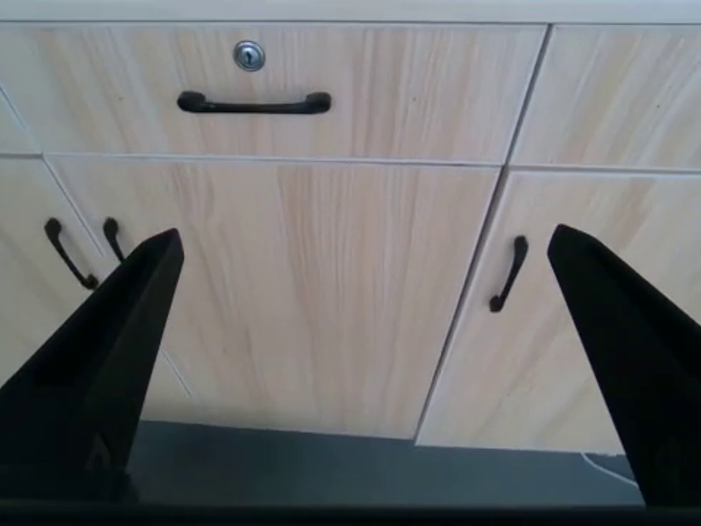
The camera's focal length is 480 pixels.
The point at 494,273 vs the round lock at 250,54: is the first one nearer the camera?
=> nope
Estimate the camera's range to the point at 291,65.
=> 38.9 centimeters
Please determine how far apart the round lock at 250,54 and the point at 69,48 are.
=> 14.4 centimeters
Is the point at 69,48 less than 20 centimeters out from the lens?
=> nope
